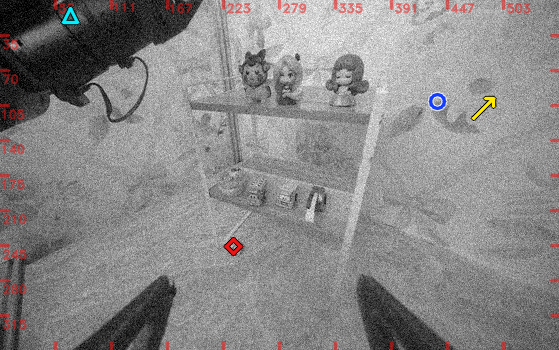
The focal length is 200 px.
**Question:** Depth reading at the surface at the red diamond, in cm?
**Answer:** 46.7 centimetres.

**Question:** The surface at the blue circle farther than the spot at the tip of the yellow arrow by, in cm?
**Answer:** 5.2 centimetres.

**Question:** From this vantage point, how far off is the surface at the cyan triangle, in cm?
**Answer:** 16.7 centimetres.

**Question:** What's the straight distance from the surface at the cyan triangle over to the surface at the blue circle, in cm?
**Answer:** 57.1 centimetres.

